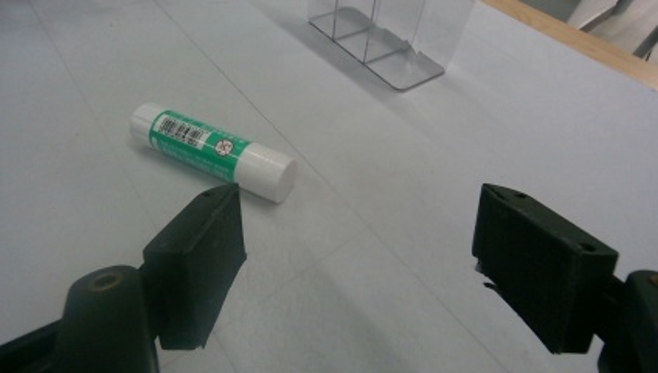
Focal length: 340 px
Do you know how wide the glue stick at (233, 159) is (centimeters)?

approx. 2.4 centimeters

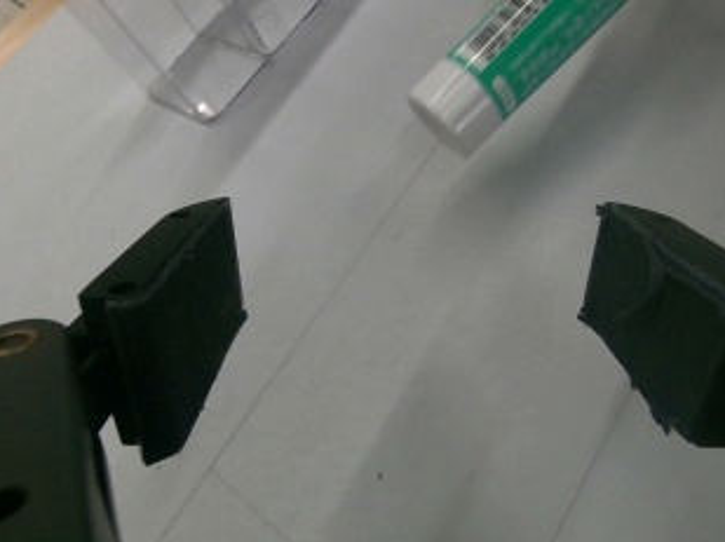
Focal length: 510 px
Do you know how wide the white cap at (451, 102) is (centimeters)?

approx. 2.4 centimeters

